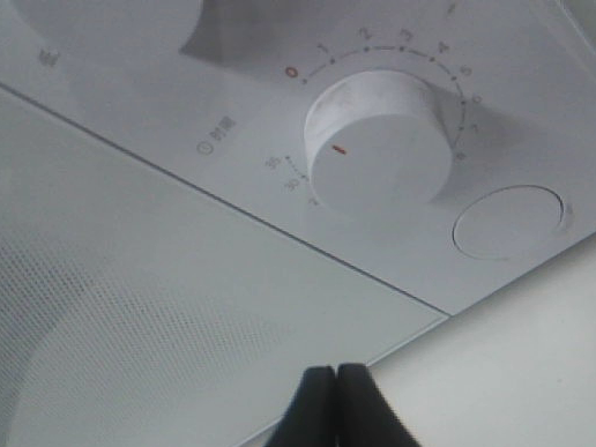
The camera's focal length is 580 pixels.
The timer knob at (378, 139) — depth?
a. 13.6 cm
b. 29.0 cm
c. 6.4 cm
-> a
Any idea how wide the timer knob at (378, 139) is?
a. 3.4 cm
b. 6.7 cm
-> a
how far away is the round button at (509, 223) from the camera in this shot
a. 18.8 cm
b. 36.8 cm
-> a
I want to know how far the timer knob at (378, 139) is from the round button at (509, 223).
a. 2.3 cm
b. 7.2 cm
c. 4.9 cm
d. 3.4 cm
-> b
